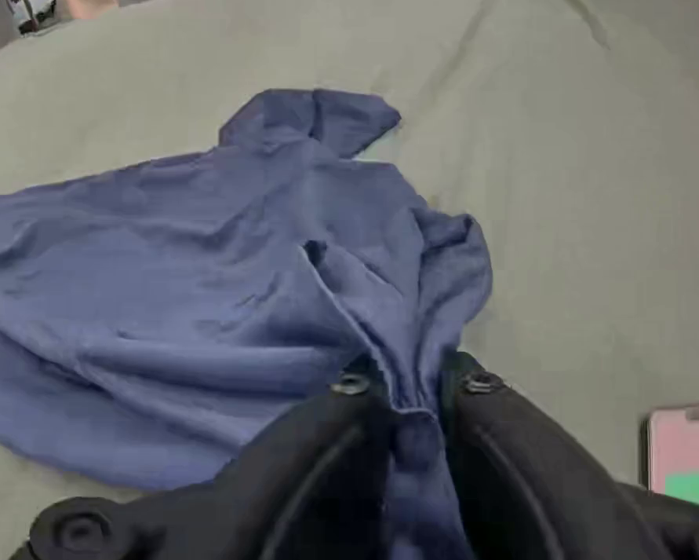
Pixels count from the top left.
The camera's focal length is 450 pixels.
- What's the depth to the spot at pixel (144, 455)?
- approximately 9.1 in
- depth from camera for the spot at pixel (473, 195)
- approximately 14.0 in
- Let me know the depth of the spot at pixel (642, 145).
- approximately 13.7 in
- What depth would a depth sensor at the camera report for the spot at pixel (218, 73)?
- approximately 22.4 in
